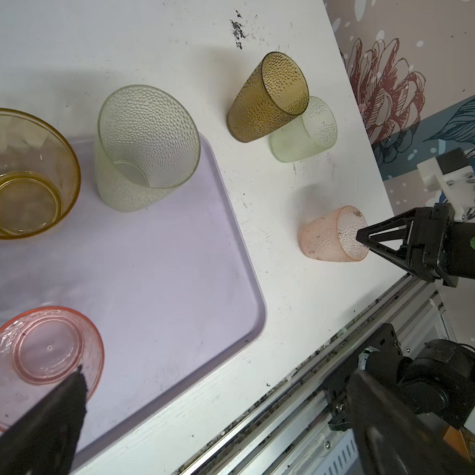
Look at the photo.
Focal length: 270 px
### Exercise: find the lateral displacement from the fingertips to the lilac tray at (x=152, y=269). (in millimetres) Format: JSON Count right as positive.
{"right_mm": -68}

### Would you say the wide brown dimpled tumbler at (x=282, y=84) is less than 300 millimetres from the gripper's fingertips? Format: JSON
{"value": false}

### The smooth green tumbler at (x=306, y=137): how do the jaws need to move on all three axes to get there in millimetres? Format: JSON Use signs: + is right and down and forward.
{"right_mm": 124, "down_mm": -33, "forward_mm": 308}

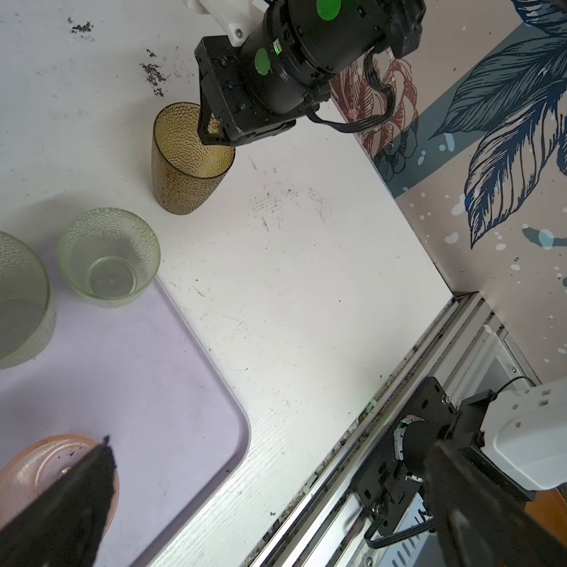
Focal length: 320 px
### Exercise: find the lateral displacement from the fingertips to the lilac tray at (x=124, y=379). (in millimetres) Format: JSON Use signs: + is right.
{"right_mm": -135}

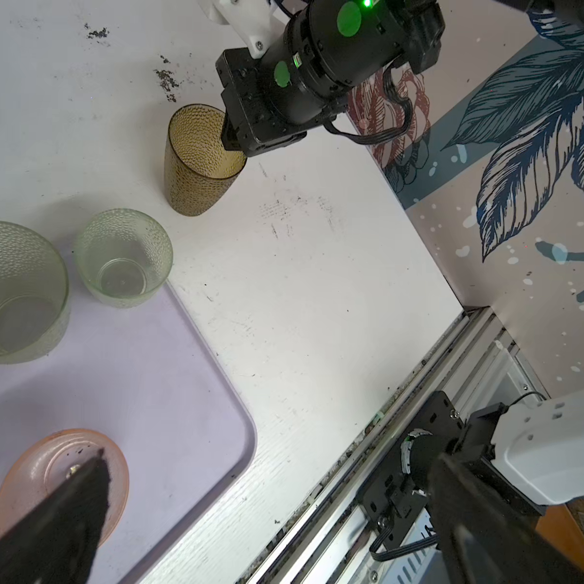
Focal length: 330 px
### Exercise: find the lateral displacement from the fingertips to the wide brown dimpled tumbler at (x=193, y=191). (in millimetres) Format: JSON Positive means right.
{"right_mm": -68}

